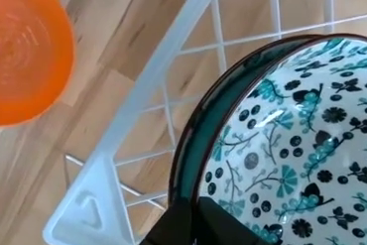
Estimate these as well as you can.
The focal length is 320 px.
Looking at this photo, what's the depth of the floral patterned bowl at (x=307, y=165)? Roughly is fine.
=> 17 centimetres
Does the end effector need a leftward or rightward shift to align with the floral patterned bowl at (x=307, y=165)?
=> right
